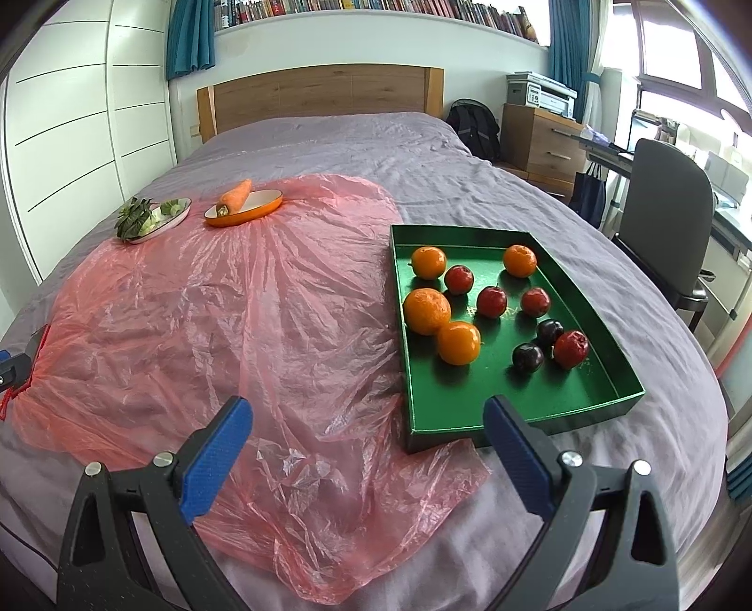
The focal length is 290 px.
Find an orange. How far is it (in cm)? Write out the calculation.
Pixel: (426, 308)
Edge pixels: (423, 288), (431, 334)
Apparent span = √((431 − 423)² + (334 − 288)²) = 47 px
Real span ≈ 4.2 cm
Distance from the camera = focal length × real span / apparent span = 290 × 4.2 / 47 = 25.9 cm
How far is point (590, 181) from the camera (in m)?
1.155
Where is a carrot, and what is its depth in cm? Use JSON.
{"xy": [231, 202], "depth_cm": 48.5}
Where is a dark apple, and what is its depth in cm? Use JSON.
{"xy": [492, 300], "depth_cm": 27.1}
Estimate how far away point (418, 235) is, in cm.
39.1
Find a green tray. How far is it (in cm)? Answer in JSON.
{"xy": [554, 399], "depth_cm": 20.0}
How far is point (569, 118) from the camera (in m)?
1.160
